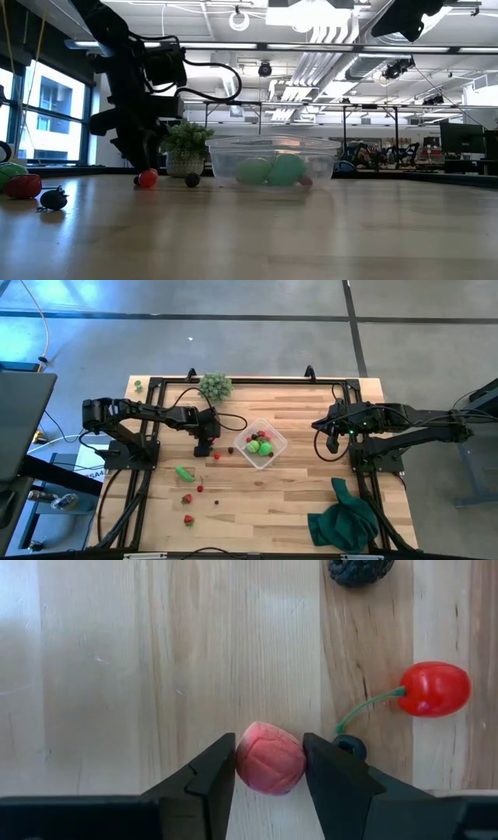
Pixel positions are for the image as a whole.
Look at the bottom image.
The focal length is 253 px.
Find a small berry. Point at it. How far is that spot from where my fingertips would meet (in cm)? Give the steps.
Where the fingertips would meet: at (274, 746), depth: about 11.0 cm
Small berry: at (270, 757), depth: about 9.6 cm
Forward = object depth - fingertip depth = 9.6 - 11.0 = -1.4 cm
Right of the fingertips: about -0.3 cm
Down from the fingertips: about 0.2 cm
Total distance = sqrt(forward^2 + right^2 + down^2) = sqrt((-1.4)^2 + (-0.3)^2 + 0.2^2) = 1.4 cm
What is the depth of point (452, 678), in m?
0.099
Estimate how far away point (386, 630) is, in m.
0.117
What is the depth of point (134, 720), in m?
0.121
